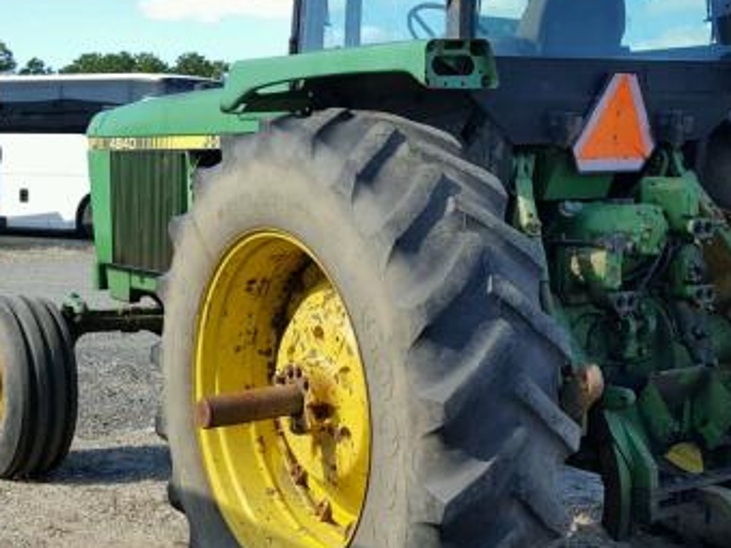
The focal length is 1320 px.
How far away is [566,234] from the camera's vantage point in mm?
4289

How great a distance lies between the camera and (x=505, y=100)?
3979mm

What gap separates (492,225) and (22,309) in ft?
11.2

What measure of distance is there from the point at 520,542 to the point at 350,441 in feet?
2.79

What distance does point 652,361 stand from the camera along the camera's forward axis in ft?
14.7

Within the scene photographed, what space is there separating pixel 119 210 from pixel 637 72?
3.21 metres

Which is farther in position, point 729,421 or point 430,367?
point 729,421

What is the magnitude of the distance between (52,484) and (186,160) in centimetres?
162

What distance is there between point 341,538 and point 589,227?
1257mm

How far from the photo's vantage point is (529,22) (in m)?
4.15

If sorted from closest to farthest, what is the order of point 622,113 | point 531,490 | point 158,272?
point 531,490, point 622,113, point 158,272

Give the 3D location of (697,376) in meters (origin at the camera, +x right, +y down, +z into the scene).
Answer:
(1.11, 0.34, 4.36)

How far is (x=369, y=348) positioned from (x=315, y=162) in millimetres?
563

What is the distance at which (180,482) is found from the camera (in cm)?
447

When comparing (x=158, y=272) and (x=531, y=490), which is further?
(x=158, y=272)

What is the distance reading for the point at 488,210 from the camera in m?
3.41

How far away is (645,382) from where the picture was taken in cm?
434

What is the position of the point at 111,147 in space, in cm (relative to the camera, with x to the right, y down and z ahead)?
(-128, -64, 669)

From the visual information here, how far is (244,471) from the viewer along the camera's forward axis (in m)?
4.45

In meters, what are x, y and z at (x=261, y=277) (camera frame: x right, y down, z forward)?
(-0.34, 0.01, 4.39)

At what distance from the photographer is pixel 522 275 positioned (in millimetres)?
3383

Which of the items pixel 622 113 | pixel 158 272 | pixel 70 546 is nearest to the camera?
pixel 622 113

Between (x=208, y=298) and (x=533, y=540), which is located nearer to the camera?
(x=533, y=540)
